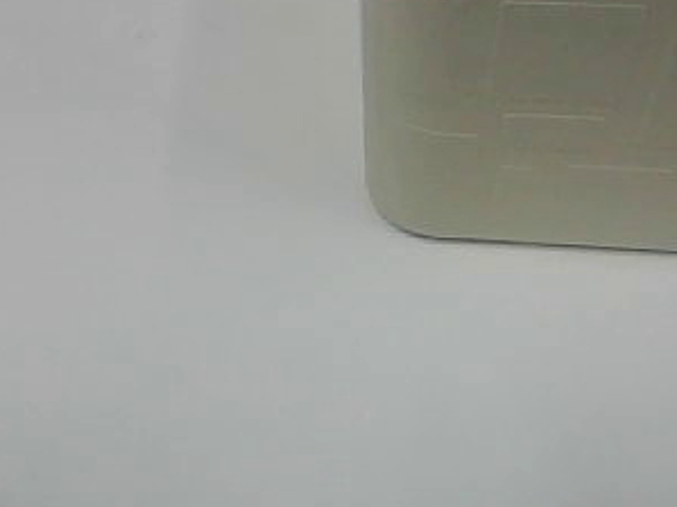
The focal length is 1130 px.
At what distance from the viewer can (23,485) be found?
1.296 feet

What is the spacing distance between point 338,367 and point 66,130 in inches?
7.07

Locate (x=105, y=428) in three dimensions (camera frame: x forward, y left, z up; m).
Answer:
(0.413, 0.086, -0.065)

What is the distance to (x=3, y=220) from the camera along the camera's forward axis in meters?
0.477

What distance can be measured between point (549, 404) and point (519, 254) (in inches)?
2.94

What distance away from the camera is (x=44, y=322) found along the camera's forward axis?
17.45 inches

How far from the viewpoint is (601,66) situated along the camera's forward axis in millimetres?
396

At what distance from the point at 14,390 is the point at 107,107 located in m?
0.163

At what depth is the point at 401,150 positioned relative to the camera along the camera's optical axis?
1.444 feet

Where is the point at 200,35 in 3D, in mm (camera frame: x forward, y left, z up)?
(569, 69, 109)

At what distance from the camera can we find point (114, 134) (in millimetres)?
517

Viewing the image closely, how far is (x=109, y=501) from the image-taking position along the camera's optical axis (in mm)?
394

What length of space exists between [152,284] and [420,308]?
10.9 centimetres

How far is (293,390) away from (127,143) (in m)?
0.155

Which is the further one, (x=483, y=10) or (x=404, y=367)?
(x=404, y=367)

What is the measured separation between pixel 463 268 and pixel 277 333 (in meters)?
0.085

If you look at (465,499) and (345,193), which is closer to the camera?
(465,499)

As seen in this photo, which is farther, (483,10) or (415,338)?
(415,338)

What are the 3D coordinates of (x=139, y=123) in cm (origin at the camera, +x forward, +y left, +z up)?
(52.3, 9.2, 6.0)

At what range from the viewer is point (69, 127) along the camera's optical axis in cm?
51.9

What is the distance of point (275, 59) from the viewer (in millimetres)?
558
